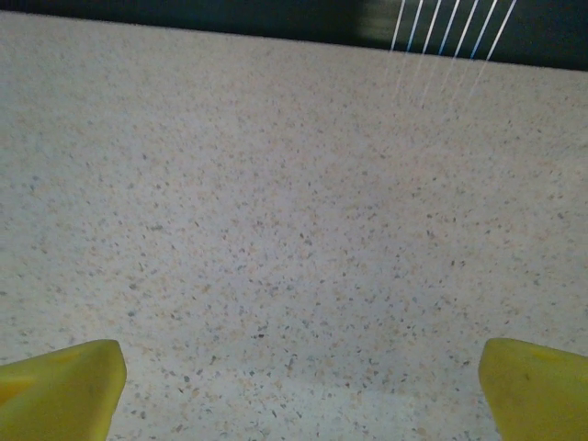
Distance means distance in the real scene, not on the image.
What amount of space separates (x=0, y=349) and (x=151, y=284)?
8.0 cm

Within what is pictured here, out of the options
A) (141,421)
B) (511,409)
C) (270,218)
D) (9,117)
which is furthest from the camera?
(9,117)

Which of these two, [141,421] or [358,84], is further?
[358,84]

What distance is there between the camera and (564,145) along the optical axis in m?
0.315

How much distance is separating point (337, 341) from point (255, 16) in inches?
15.09

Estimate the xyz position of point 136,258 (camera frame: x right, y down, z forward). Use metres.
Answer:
(-0.100, 0.022, 0.226)

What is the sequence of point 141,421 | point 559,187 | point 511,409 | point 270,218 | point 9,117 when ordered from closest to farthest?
point 511,409
point 141,421
point 270,218
point 559,187
point 9,117

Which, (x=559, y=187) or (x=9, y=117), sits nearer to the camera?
(x=559, y=187)

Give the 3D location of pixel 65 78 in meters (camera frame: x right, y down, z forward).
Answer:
(-0.225, -0.142, 0.348)

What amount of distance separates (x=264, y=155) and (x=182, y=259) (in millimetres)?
110

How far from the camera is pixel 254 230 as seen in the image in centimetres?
24.3

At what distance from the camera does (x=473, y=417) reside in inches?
6.97

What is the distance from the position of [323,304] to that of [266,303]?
3.3cm

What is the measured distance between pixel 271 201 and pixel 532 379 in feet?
0.667

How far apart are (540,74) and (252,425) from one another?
17.63 inches

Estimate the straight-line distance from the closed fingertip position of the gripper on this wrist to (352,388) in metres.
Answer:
0.107

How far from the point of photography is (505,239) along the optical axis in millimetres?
247

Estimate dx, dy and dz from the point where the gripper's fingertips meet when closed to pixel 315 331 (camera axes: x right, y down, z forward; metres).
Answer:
(0.010, 0.025, 0.109)

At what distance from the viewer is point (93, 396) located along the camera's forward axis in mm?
83

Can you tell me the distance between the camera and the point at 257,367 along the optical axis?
188 millimetres

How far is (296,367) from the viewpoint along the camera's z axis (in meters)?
0.189

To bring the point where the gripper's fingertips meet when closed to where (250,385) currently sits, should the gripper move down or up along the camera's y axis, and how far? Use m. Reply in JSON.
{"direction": "down", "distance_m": 0.047}

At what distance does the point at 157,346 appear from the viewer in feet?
0.631

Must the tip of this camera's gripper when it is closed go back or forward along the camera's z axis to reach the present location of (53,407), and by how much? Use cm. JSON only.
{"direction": "back", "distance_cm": 2.3}

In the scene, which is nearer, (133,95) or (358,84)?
(133,95)

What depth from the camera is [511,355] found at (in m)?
0.081

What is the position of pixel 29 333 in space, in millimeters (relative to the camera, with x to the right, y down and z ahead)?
(-144, 60, 193)
